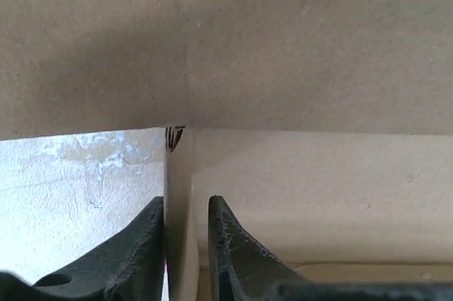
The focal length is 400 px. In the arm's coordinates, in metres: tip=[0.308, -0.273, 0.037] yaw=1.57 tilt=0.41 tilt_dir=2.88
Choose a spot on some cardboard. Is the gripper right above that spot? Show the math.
Cardboard: at (49, 13)
Going straight down, the gripper lands at: (188, 204)
Gap right in the image ≈ -0.030 m
Gap up in the image ≈ 0.075 m
Image right, in the arm's axes = (cos(yaw), sin(yaw)) = (cos(1.57), sin(1.57)) = (0.001, 1.000)
Image up, in the arm's axes = (-sin(yaw), cos(yaw)) = (-1.000, 0.001)
Move = gap right * image right + gap up * image up = -0.030 * (0.001, 1.000) + 0.075 * (-1.000, 0.001) = (-0.075, -0.030) m
Target = tip + move = (0.308, -0.273) + (-0.075, -0.030) = (0.233, -0.303) m
Length of the move = sqrt((-0.075)^2 + (-0.030)^2) = 0.081 m
Lined up (within 0.02 m)? 0.081 >= 0.02, so no
